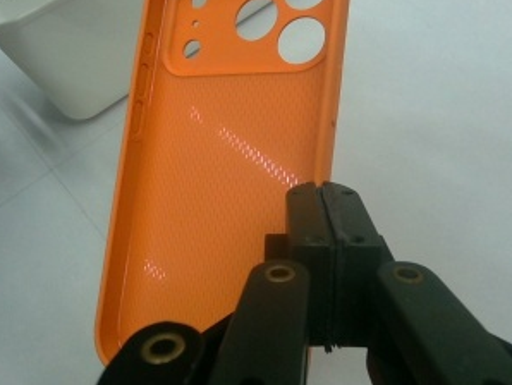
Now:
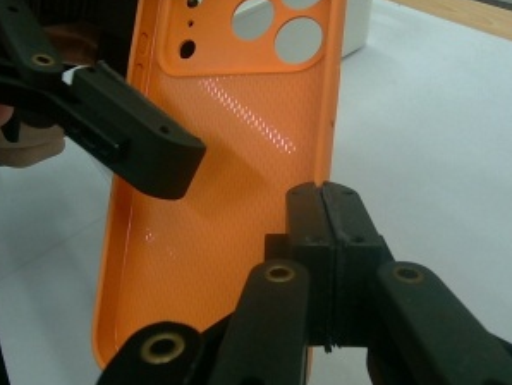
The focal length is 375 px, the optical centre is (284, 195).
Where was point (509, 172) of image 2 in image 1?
[438, 104]
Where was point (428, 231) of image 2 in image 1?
[356, 168]
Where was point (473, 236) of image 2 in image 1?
[399, 169]
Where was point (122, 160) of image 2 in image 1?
moved
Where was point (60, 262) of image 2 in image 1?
out of view
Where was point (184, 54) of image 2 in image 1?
moved
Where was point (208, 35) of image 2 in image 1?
moved
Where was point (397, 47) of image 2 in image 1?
out of view
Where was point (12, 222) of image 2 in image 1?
out of view
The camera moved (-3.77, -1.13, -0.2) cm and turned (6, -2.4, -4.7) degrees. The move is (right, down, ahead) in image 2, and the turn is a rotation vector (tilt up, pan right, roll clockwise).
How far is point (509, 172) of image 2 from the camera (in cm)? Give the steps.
Same point in image 1: (438, 104)
Lens distortion: small
With the camera's turn undone = (438, 104) rotated by (-6, 2.4, 4.7) degrees = (459, 157)
Shift in x = 459 − 509 = -50 px
Pixels from centre = 459 − 284 = 175 px
Depth = (focal length × move right − pixels from centre × move ahead) / shift = (375 × (-3.77) − 175 × (-0.2)) / (-50) = (-1413.75 − (-35)) / (-50) = -1378.75 / (-50) = 27.6 cm
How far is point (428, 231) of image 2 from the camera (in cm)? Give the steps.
Same point in image 1: (356, 168)
Lens distortion: small
With the camera's turn undone = (356, 168) rotated by (-6, 2.4, 4.7) degrees = (373, 214)
Shift in x = 373 − 428 = -55 px
Pixels from centre = 373 − 284 = 89 px
Depth = (focal length × move right − pixels from centre × move ahead) / shift = (375 × (-3.77) − 89 × (-0.2)) / (-55) = (-1413.75 − (-17.8)) / (-55) = -1395.95 / (-55) = 25.4 cm
